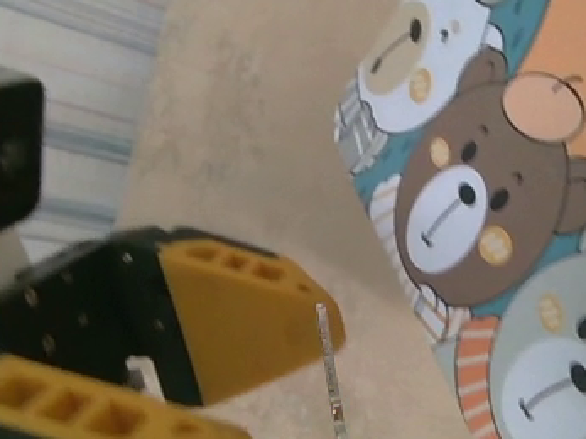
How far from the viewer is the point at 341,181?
32.3 centimetres

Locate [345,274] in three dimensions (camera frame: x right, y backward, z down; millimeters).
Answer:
(25, -306, 26)

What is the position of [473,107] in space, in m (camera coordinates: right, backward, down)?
(0.040, -0.144, -0.025)

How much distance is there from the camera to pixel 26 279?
0.651 feet

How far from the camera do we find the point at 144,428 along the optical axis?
0.450 feet

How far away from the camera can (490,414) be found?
12.4 cm

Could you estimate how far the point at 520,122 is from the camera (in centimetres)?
13.1

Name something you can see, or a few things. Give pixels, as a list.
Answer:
- key (335, 390)

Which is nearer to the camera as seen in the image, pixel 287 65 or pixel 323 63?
pixel 323 63

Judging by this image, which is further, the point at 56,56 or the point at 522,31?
the point at 56,56

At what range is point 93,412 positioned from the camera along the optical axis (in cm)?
14.0

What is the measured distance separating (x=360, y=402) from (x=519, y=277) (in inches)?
6.64

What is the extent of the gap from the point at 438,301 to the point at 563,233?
1.38 inches

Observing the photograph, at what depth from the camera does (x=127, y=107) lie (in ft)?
2.302

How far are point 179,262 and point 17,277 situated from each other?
4.7 cm

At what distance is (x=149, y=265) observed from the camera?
8.59 inches

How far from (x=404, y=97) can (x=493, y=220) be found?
0.049 metres
